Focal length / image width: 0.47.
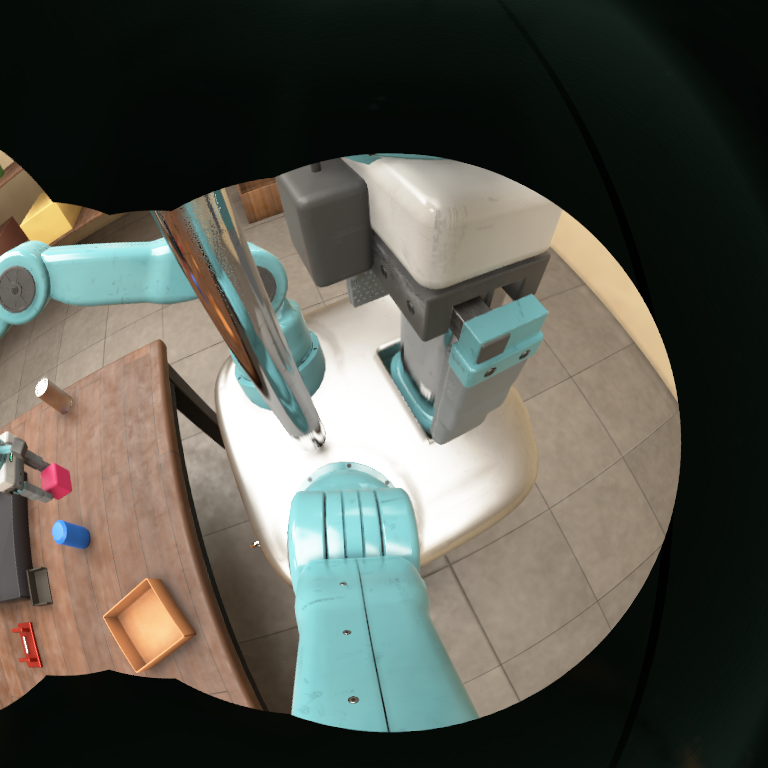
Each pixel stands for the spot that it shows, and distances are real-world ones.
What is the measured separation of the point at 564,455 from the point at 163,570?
1603 millimetres

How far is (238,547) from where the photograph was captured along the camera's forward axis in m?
1.354

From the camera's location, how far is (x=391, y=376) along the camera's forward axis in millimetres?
631

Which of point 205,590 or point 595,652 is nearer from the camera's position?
point 595,652

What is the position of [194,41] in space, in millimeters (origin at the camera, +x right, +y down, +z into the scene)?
(-14, -25, 15)

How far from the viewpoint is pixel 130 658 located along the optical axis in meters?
0.473

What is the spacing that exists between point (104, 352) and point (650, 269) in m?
2.656

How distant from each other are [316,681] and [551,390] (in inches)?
70.74

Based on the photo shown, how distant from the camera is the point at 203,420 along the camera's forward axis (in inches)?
47.81

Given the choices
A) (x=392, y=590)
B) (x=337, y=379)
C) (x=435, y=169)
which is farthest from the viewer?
(x=337, y=379)

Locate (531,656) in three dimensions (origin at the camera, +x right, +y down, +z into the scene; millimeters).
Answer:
(602, 1113, 1093)

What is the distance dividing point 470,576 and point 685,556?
1.523 meters

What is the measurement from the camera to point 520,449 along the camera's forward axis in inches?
20.57

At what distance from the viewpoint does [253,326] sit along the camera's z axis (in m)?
0.273

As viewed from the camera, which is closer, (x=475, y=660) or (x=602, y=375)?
(x=475, y=660)

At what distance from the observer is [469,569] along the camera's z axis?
1.300m

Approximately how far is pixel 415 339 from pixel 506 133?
0.441 meters

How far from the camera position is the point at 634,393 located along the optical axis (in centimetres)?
165.4

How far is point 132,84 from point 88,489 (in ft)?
3.517

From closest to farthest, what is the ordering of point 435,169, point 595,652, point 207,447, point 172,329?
1. point 595,652
2. point 435,169
3. point 207,447
4. point 172,329

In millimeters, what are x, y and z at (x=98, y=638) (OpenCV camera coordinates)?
(-686, 611, 515)

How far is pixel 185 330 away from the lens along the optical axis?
1.934 meters

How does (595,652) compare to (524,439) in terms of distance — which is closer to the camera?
(595,652)
